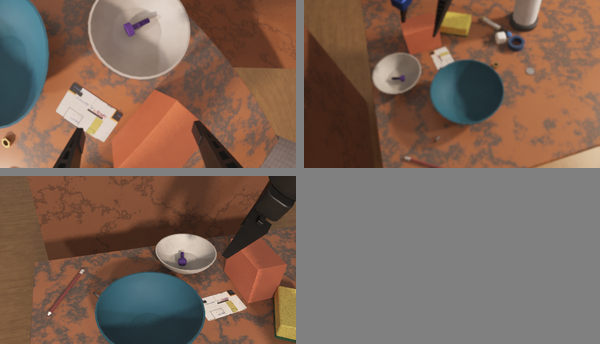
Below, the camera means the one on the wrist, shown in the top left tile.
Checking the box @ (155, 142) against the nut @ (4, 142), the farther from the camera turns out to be the nut.
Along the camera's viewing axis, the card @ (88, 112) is 236 mm out.
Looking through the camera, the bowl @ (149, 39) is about 243 mm away.
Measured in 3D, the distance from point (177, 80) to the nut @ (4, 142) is 304 mm.
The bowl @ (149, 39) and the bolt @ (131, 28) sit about 36 mm from each other.
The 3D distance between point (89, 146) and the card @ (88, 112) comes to 56 mm.
